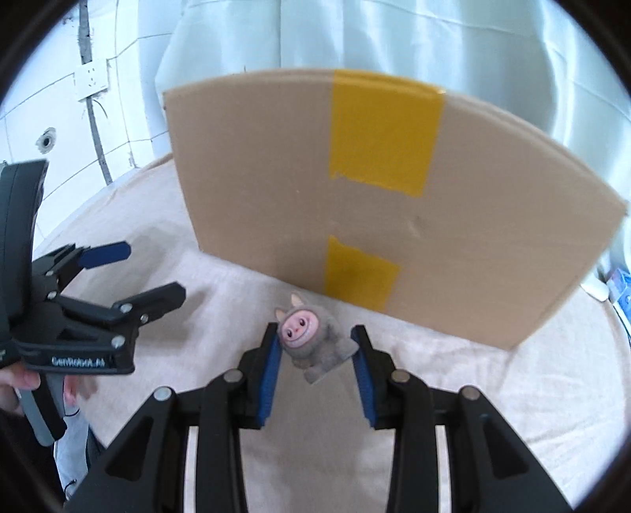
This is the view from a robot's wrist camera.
the box near <408, 200> range from camera - 11.6 centimetres.
object width the plush keychain near <310, 334> - 3.4 centimetres.
